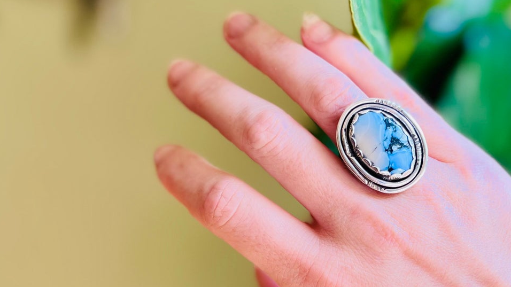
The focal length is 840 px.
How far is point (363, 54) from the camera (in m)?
0.250
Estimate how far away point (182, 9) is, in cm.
33.0
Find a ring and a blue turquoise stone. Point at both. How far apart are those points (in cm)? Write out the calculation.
Ring: at (382, 145), depth: about 23.1 cm
Blue turquoise stone: at (383, 142), depth: about 23.1 cm
Gap across the image: about 0.1 cm
Depth gap = 23.1 - 23.1 = 0.0 cm
Straight-line distance = sqrt(gap across the image^2 + depth gap^2) = sqrt(0.1^2 + 0.0^2) = 0.1 cm
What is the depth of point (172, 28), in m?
0.330
